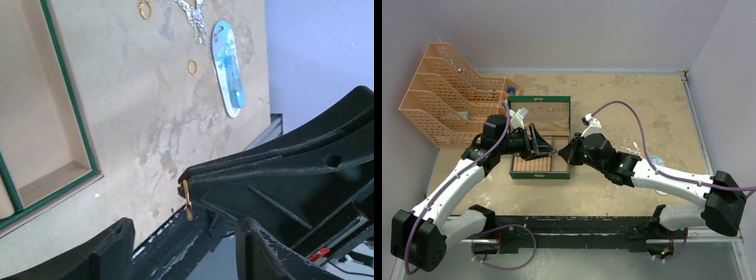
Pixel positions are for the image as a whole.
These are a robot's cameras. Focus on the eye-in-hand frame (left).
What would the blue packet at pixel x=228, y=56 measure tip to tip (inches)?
Estimated 6.7 in.

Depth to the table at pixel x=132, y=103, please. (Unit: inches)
That's 14.4 in.

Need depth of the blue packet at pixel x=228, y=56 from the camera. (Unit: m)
It's about 0.535 m away.

